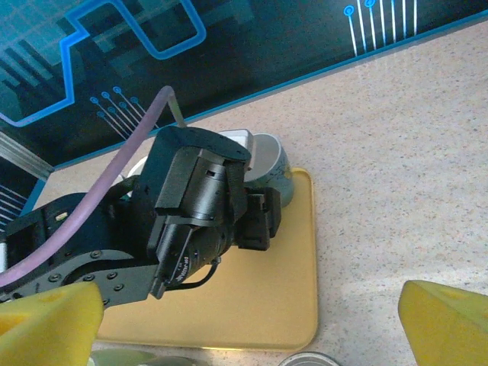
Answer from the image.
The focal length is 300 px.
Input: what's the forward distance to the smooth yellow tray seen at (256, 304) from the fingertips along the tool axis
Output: That'd be 21.9 cm.
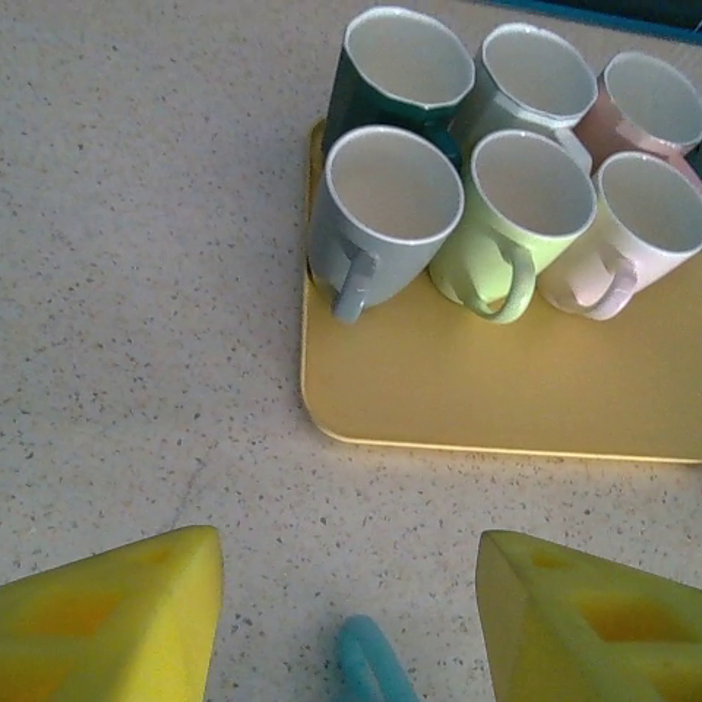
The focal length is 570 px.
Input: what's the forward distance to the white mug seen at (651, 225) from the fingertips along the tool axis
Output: That'd be 31.1 cm.
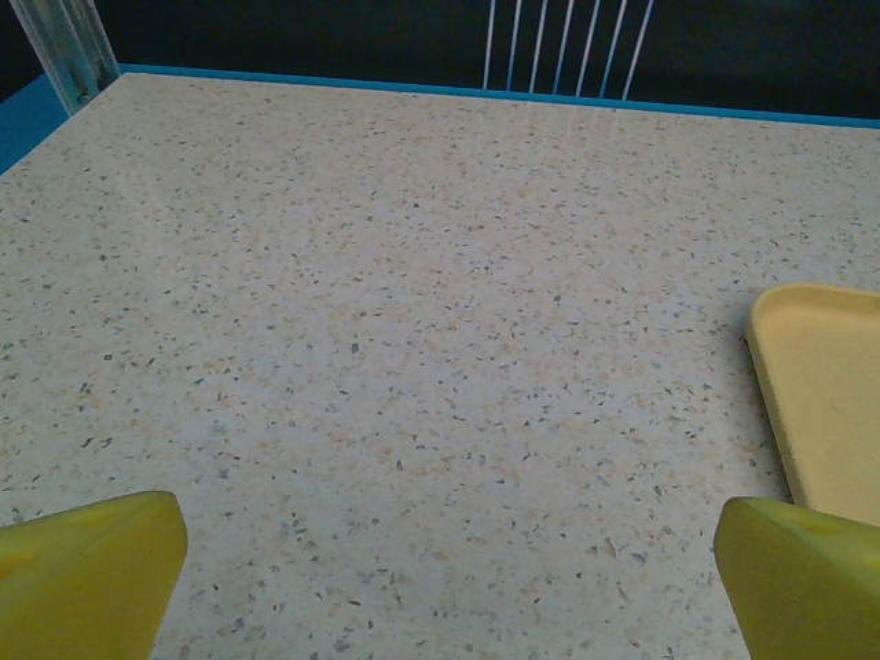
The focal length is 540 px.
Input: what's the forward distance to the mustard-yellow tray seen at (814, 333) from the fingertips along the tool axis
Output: That'd be 14.3 cm.
